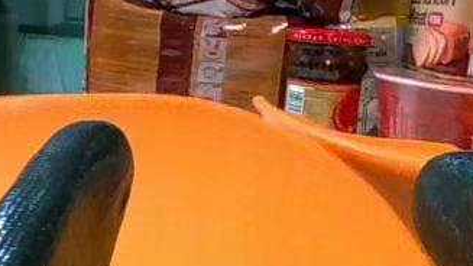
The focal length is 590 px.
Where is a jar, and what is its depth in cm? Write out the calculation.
Location: (327, 58)
Edge pixels: (287, 76), (360, 81)
Span in pixels = √((360 - 287)² + (81 - 76)²) = 73 px
Real span ≈ 5.4 cm
Distance = focal length · real span / span in pixels = 590 · 5.4 / 73 = 43.6 cm
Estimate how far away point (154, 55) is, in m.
0.473
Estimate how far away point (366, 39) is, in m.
0.421
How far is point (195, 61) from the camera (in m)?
0.471
